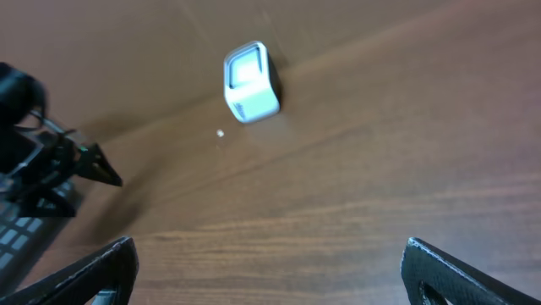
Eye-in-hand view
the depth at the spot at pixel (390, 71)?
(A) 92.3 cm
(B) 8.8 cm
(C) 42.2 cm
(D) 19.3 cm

(C)

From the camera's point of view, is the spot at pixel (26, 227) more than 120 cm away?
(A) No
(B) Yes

(A)

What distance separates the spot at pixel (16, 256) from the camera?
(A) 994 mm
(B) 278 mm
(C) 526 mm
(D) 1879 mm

(C)

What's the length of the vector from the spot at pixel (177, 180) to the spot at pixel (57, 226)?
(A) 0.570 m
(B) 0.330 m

(B)

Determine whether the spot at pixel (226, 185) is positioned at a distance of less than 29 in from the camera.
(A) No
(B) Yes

(B)

